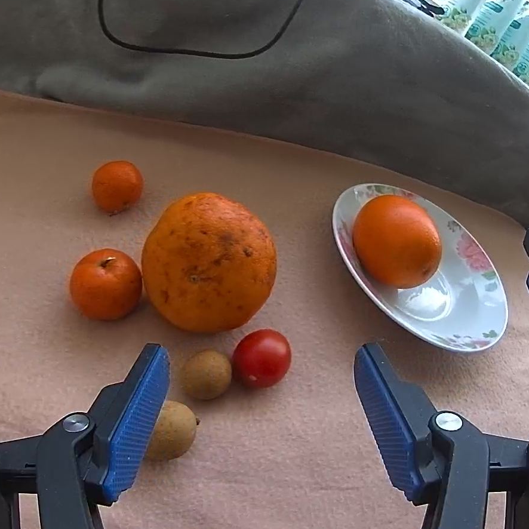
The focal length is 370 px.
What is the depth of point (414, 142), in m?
0.367
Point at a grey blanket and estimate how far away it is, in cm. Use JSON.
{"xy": [363, 77], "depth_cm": 29.7}
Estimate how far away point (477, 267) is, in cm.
31.3
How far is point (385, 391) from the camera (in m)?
0.092
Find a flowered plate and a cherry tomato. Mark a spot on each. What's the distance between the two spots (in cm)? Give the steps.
Flowered plate: pixel (460, 309), depth ≈ 28.4 cm
Cherry tomato: pixel (264, 354), depth ≈ 18.4 cm
Difference in the image plane ≈ 17.0 cm
Depth difference = 28.4 − 18.4 = 10.0 cm
Total distance = √(difference in the image plane² + depth difference²) = √(17.0² + 10.0²) = 19.7 cm
